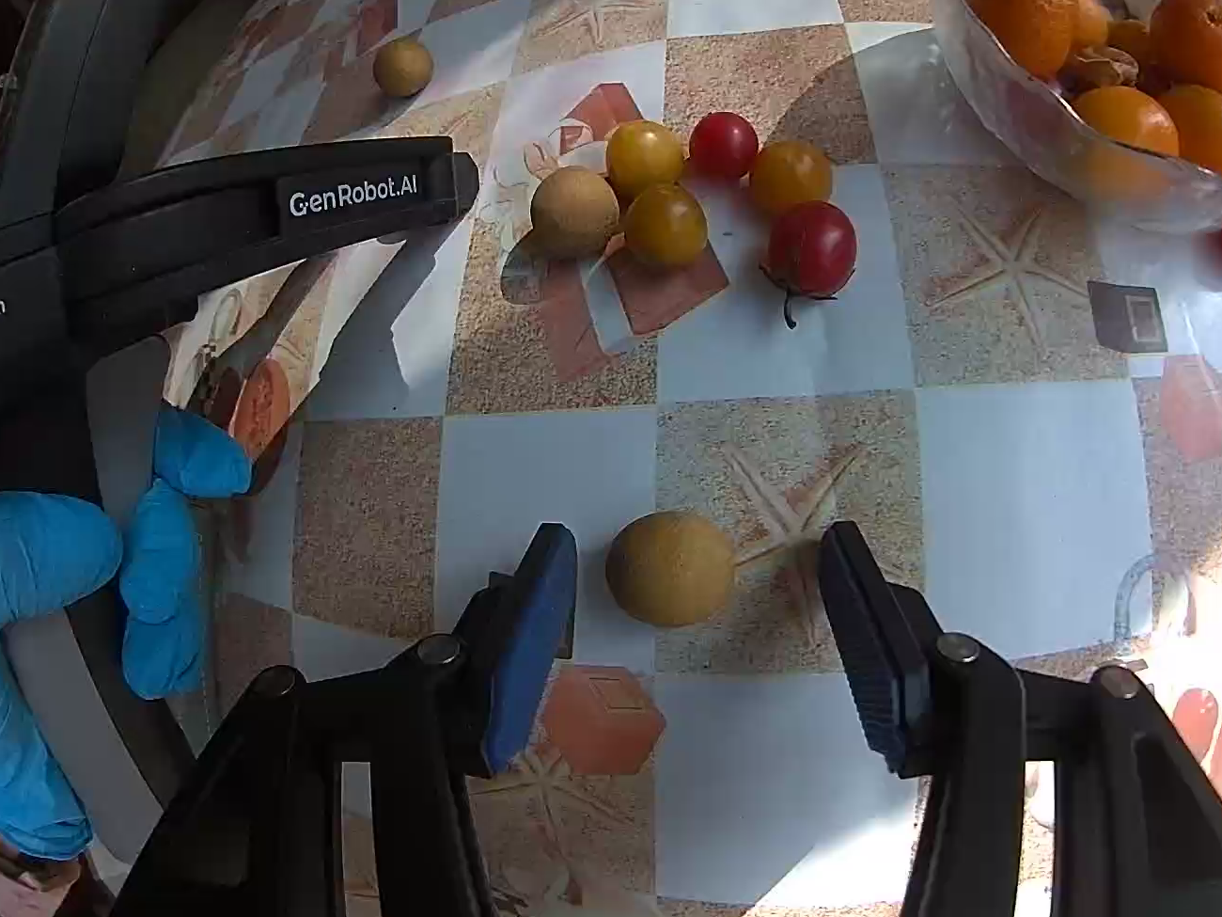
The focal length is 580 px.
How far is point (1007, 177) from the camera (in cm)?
14.1
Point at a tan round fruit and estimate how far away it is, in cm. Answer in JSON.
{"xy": [670, 566], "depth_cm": 11.0}
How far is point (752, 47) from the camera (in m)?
0.173
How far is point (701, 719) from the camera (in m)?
0.120
